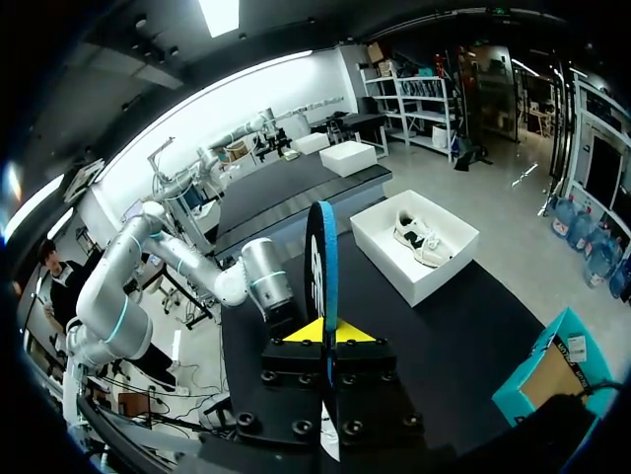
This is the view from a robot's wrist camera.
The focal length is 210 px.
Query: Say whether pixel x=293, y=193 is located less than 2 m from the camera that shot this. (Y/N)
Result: Y
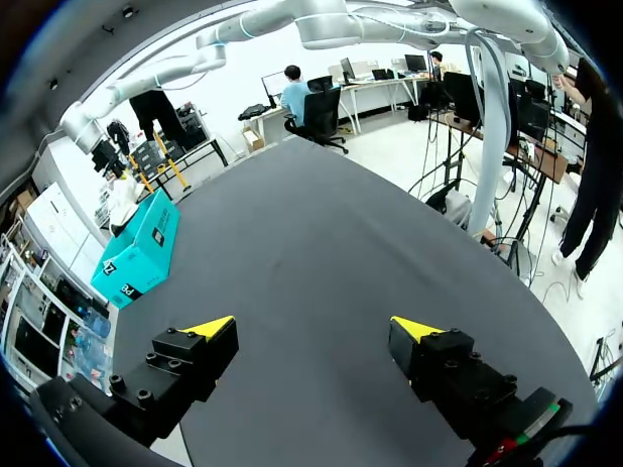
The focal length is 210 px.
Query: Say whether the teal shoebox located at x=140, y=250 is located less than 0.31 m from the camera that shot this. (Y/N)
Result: N
